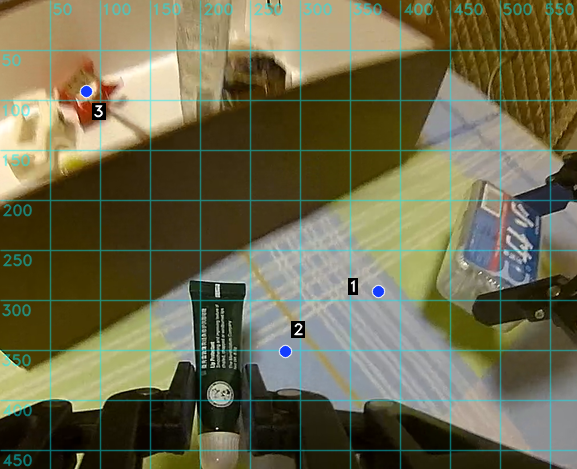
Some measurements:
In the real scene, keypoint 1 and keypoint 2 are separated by 0.077 meters, point to point.
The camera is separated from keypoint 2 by 0.238 meters.
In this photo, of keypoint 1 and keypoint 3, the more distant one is keypoint 3.
